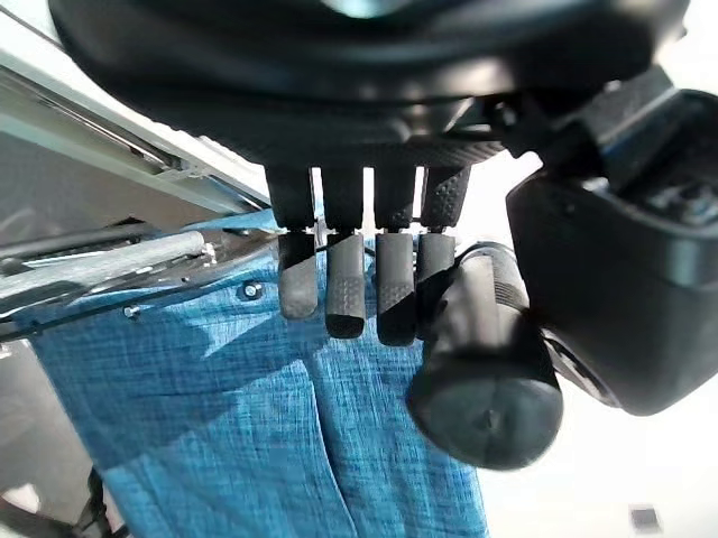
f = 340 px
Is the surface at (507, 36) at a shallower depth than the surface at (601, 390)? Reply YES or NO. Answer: YES
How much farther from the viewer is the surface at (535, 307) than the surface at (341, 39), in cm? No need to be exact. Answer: 4
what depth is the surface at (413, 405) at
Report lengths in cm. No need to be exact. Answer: 8
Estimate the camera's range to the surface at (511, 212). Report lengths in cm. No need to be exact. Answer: 7
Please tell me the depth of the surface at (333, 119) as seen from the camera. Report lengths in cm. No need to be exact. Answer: 6
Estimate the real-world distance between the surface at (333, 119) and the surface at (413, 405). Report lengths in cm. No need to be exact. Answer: 6
